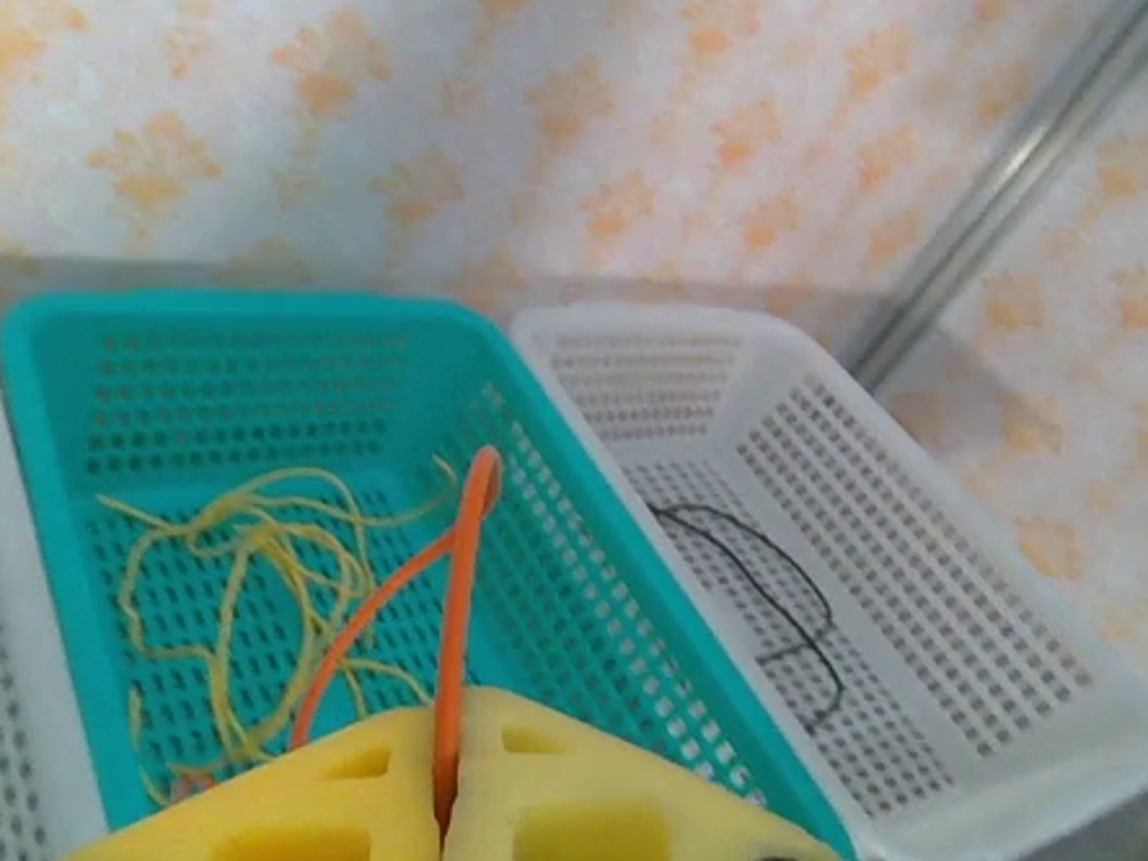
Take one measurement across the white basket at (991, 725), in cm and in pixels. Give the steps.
True size ≈ 35.7 cm
Edges: (693, 308), (1051, 840)
Size in pixels = √((1051 - 693)² + (840 - 308)²) = 641 px
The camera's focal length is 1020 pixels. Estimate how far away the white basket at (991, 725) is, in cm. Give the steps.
Depth = focal length · true size / size in pixels = 1020 · 35.7 / 641 = 56.8 cm
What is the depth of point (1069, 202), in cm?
74.7
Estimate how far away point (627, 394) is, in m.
0.673
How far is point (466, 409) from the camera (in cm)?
56.2
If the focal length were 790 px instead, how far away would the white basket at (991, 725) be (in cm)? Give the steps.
Depth = focal length · true size / size in pixels = 790 · 35.7 / 641 = 44.0 cm
